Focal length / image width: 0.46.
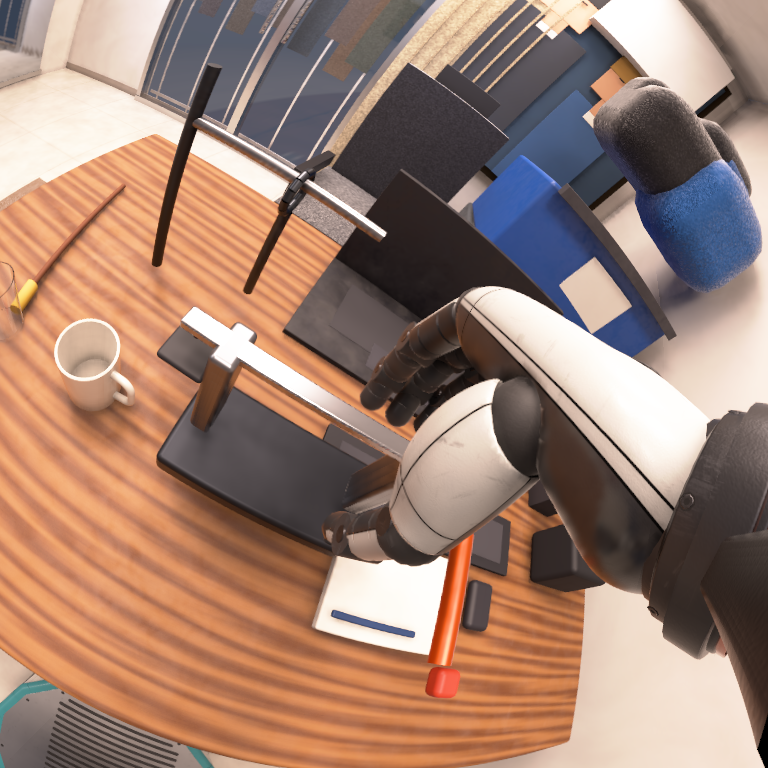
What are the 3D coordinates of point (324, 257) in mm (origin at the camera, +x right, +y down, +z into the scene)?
(-143, -304, 815)

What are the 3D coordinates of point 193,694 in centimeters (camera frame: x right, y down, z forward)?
(-23.5, 38.3, 27.5)

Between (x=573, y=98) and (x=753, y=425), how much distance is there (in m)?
2.307

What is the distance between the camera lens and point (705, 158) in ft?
2.087

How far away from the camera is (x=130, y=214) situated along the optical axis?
0.541 meters

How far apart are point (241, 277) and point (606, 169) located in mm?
2198

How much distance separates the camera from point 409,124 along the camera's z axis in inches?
50.92

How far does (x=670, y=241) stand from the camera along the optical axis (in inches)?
33.72

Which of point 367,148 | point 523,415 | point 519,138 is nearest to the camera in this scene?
point 523,415

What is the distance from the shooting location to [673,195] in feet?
2.506

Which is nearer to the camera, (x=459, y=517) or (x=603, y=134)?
(x=459, y=517)

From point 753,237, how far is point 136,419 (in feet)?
5.618

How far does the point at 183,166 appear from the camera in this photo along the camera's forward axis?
0.369 metres

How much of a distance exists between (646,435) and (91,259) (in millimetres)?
734

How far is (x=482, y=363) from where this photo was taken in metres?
0.131

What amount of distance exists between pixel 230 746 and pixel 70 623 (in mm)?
251

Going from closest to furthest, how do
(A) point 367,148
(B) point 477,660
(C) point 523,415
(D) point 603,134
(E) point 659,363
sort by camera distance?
1. (C) point 523,415
2. (B) point 477,660
3. (D) point 603,134
4. (E) point 659,363
5. (A) point 367,148

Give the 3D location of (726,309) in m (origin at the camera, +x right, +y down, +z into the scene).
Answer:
(1.336, -0.291, 0.913)

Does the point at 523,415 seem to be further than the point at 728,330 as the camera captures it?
No

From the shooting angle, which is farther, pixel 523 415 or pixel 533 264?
pixel 533 264

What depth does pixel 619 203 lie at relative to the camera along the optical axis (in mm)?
1813

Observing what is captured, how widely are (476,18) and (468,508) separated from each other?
7.608 feet

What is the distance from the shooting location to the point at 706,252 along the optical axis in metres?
0.783
